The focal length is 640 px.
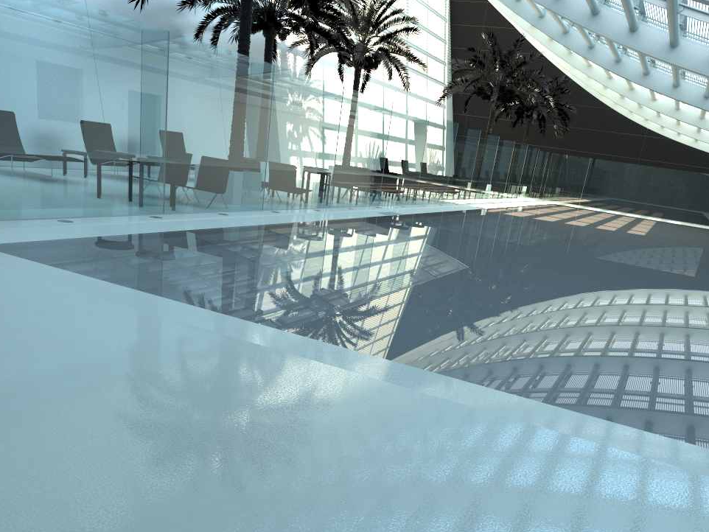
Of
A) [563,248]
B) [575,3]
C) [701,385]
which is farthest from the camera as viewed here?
[575,3]

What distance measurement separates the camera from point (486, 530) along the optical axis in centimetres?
257

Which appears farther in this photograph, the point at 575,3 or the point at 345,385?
the point at 575,3

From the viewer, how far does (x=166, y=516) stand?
7.79ft

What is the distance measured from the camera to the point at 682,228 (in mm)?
31390

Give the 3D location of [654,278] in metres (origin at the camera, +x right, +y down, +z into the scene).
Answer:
(5.48, 0.23, 11.86)

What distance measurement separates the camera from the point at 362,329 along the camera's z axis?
5640 millimetres

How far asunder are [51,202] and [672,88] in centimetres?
1870

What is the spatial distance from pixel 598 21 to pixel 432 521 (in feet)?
51.8

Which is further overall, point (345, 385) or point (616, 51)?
point (616, 51)

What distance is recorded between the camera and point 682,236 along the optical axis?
25.2 meters

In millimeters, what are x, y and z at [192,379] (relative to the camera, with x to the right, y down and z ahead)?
(-979, 677, 3835)

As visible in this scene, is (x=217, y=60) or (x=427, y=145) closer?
(x=217, y=60)

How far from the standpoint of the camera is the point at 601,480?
3184 millimetres

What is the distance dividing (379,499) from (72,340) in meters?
2.54

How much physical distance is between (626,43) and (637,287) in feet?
25.2

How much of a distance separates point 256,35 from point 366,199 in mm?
9299

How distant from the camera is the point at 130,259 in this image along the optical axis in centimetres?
720

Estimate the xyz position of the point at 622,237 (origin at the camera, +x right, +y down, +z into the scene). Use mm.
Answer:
(8255, -843, 20274)

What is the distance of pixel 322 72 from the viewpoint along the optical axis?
27.8 m

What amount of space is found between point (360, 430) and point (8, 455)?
1692 millimetres

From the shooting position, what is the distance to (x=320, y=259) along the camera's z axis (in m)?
8.88

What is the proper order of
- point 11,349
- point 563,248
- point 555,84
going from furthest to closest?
point 555,84, point 563,248, point 11,349
